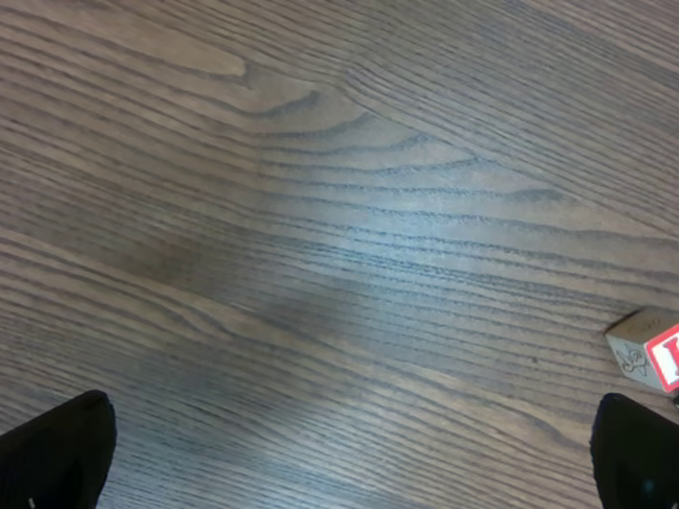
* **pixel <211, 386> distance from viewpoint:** 240 millimeters
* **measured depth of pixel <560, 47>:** 256 millimeters
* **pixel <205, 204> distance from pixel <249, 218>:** 23 millimeters
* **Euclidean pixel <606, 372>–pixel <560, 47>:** 189 millimeters
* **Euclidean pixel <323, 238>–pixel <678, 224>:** 211 millimeters
